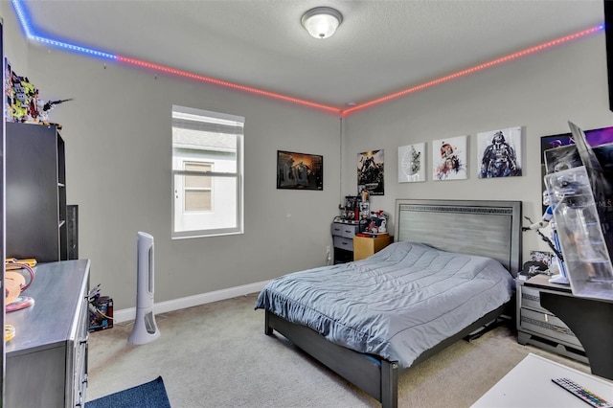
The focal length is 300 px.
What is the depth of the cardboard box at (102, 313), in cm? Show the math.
Edge pixels: (101, 296), (101, 330)
True size ≈ 32.3 cm
Size in the image = 330 - 296 = 34 px
Depth = focal length × true size / size in the image = 300 × 32.3 / 34 = 285.0 cm
